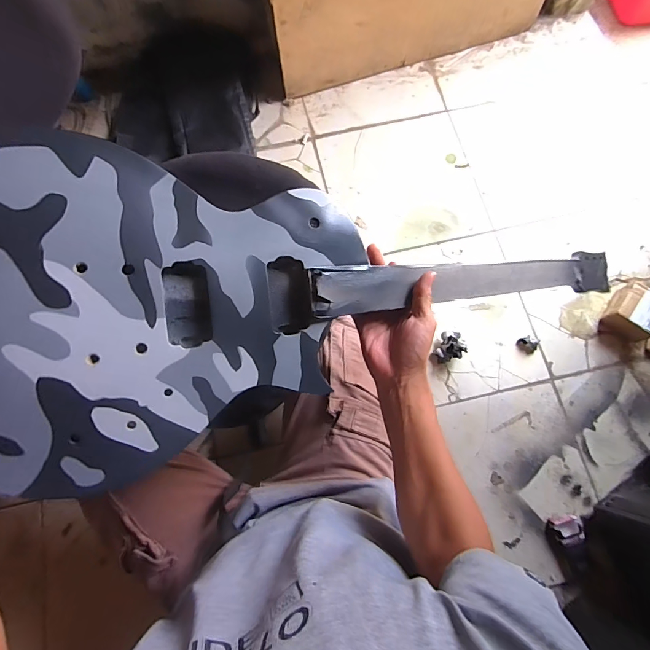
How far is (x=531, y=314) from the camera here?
0.932 m

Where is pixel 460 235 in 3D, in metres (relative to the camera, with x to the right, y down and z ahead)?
(0.354, -0.234, 0.983)

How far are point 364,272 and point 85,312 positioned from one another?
28.4cm

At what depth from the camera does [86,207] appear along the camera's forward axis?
0.335 m

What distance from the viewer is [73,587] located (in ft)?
2.639

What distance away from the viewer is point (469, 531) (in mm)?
401

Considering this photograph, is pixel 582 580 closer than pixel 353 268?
No

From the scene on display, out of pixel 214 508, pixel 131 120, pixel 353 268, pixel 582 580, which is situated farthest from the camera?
pixel 131 120

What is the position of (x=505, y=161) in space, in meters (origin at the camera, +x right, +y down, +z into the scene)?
(0.498, -0.451, 1.039)

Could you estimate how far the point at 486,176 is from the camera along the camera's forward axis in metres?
1.021

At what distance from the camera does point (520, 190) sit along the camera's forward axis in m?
1.003

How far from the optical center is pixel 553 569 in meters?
0.770

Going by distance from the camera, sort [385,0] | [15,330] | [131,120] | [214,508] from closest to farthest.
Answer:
1. [15,330]
2. [214,508]
3. [385,0]
4. [131,120]

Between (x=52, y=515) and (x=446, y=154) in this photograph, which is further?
(x=446, y=154)

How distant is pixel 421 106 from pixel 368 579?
3.855ft

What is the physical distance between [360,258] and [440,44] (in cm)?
103.9

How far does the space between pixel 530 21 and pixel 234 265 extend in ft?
4.319

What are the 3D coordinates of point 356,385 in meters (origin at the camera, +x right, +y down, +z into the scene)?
(0.050, 0.098, 0.609)

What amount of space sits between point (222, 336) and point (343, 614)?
0.251 m

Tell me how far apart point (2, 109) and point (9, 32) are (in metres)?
0.076

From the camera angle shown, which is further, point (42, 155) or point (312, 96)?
point (312, 96)

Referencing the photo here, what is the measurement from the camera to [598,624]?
698 millimetres

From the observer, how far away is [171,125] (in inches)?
40.92
